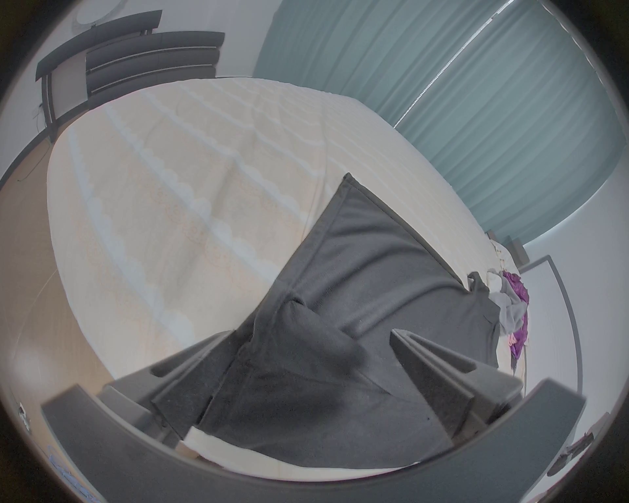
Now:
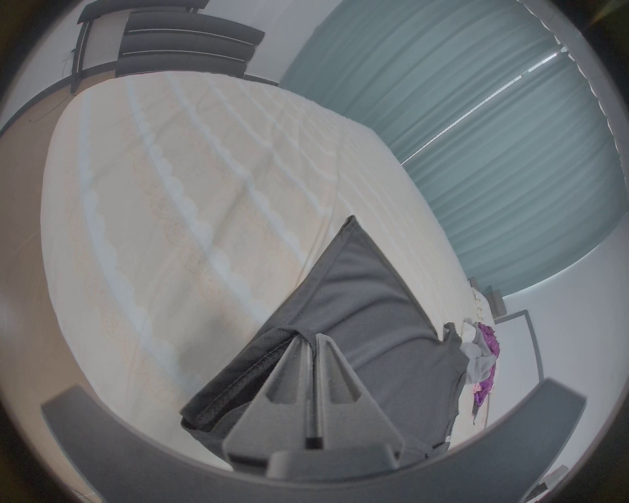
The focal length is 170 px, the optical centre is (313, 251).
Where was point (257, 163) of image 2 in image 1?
[243, 143]
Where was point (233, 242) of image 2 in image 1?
[231, 211]
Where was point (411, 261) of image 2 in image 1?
[419, 213]
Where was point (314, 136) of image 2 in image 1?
[295, 112]
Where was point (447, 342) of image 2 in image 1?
[474, 292]
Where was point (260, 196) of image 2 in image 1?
[251, 169]
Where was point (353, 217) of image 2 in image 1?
[348, 174]
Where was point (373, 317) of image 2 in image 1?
[389, 267]
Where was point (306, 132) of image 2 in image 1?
[286, 110]
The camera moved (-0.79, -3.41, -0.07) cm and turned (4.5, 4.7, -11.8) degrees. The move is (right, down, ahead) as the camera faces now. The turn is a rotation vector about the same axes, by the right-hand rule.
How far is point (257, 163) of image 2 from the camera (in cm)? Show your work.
Match in image 1: (243, 143)
Lens distortion: too large to triangulate
Estimated depth ~ 20.2 cm
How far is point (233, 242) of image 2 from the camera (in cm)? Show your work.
Match in image 1: (231, 211)
Lens distortion: too large to triangulate
Estimated depth ~ 14.5 cm
